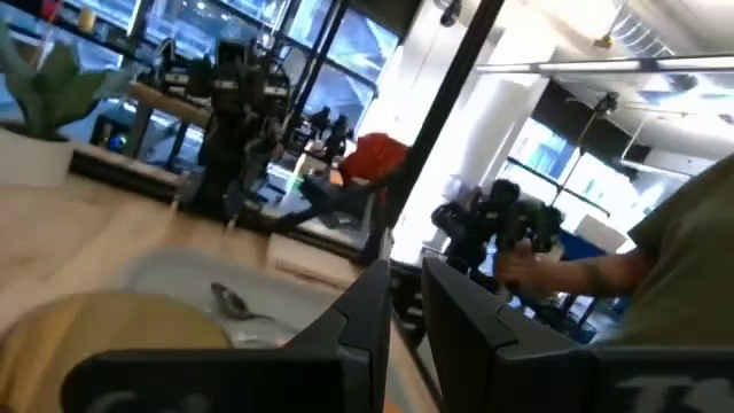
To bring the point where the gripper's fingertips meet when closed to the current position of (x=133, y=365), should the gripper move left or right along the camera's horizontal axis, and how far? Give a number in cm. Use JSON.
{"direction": "left", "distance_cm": 3.3}

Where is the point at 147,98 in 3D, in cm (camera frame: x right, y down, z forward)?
(-106.7, -53.8, 176.3)

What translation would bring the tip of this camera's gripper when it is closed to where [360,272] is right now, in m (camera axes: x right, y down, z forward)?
(-0.030, 0.113, 0.686)

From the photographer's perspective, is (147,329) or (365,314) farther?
(147,329)

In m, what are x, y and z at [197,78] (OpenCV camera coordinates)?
(-0.248, -0.190, 0.531)

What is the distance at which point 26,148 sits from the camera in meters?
0.52

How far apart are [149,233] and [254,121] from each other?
0.26 metres

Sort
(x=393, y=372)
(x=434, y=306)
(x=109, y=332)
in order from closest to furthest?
1. (x=434, y=306)
2. (x=109, y=332)
3. (x=393, y=372)

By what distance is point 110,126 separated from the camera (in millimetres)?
2288

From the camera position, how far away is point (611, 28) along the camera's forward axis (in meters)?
3.59

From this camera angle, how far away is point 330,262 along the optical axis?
0.77 meters

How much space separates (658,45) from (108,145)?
4673 mm

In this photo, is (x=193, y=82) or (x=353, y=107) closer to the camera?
(x=193, y=82)

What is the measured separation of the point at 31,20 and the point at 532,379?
5059mm

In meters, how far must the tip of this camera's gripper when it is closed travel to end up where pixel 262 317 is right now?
0.43

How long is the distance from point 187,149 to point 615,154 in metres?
5.16

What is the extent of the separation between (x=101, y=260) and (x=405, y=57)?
455.1 centimetres

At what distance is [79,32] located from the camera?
142.38 inches

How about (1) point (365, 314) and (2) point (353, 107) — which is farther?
(2) point (353, 107)

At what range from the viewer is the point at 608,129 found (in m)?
4.90

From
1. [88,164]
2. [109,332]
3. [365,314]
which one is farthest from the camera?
[88,164]

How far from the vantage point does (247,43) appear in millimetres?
591

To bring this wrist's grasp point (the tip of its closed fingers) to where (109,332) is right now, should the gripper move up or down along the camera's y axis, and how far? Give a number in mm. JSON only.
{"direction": "down", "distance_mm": 38}

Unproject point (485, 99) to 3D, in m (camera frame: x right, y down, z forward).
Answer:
(1.434, -1.381, 4.597)

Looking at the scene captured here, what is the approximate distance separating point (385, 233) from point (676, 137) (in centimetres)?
534.6

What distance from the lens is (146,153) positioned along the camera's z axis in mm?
2302

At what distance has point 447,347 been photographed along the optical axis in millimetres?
81
